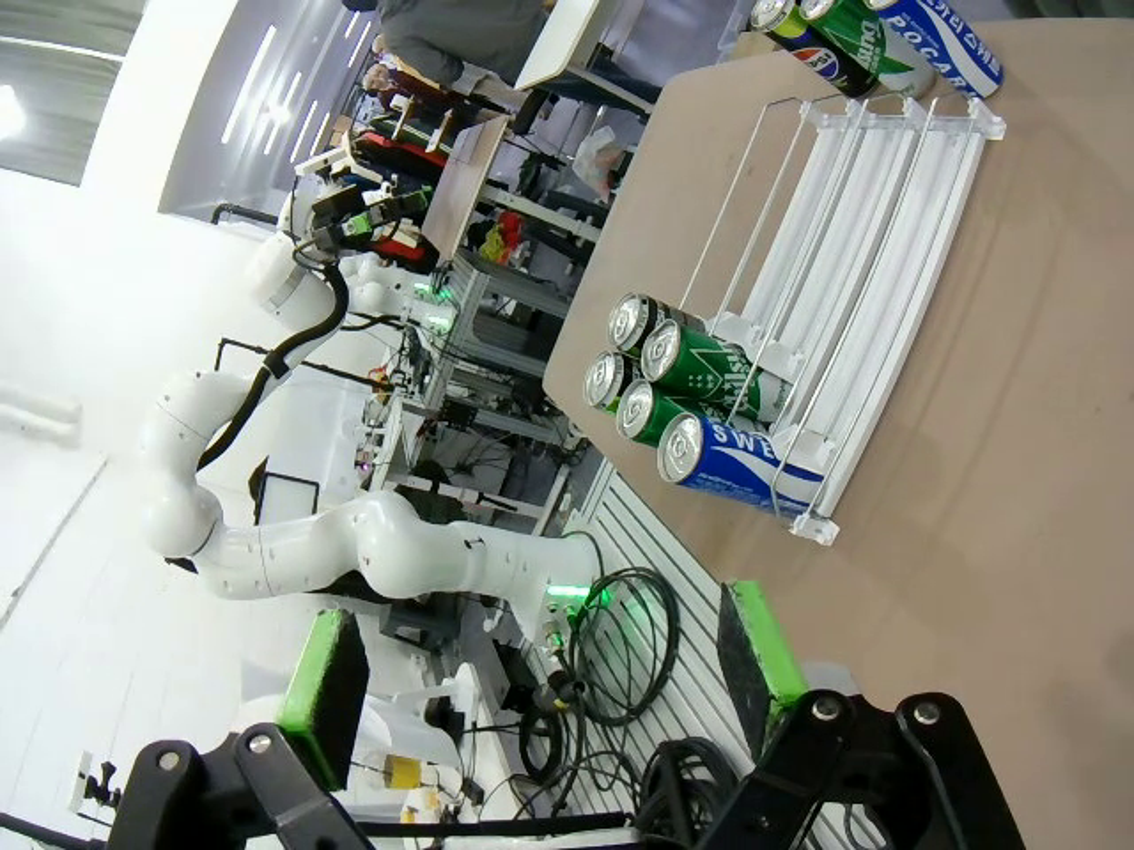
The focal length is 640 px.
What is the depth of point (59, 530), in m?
2.627
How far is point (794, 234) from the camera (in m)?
0.595
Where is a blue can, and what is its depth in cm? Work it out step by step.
Location: (706, 455)
Edges: (730, 498), (749, 433)
Size in pixels = √((749 - 730)² + (498 - 433)²) = 68 px
Actual size ≈ 4.9 cm
Depth = focal length × actual size / size in pixels = 640 × 4.9 / 68 = 46.1 cm
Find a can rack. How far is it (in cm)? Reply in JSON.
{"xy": [840, 293], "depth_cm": 52.3}
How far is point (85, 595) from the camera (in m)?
2.380
